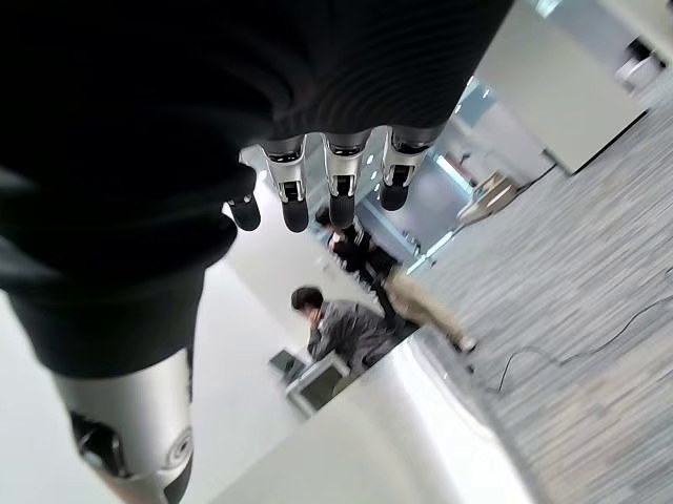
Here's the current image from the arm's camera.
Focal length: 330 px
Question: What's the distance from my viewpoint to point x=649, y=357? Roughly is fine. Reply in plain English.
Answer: From the lens, point x=649, y=357 is about 45 in away.

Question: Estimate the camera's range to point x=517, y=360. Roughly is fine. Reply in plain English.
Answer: Looking through the camera, point x=517, y=360 is about 64 in away.

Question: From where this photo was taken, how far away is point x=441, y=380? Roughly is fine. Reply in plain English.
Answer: In this image, the depth of point x=441, y=380 is roughly 14 in.

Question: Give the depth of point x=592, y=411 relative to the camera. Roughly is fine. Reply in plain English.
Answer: Point x=592, y=411 has a depth from the camera of 43 in.

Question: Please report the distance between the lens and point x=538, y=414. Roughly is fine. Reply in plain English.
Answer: The distance between the lens and point x=538, y=414 is 49 in.

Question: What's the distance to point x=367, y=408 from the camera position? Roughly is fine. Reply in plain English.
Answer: The camera is separated from point x=367, y=408 by 16 in.

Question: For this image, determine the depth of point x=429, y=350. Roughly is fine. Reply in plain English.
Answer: In this image, the depth of point x=429, y=350 is roughly 18 in.

